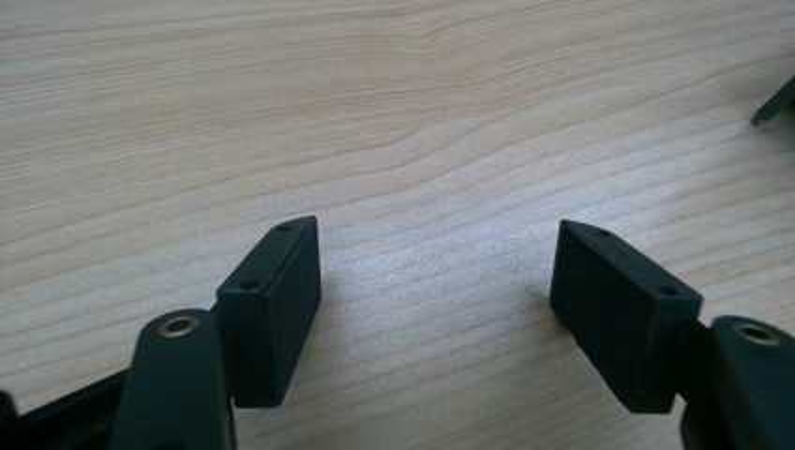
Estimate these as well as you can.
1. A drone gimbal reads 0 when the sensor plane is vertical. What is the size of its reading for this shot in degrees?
61
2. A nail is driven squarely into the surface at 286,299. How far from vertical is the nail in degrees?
85
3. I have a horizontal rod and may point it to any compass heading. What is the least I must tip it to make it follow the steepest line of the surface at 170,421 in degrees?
39
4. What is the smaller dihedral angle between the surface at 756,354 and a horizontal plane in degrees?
36
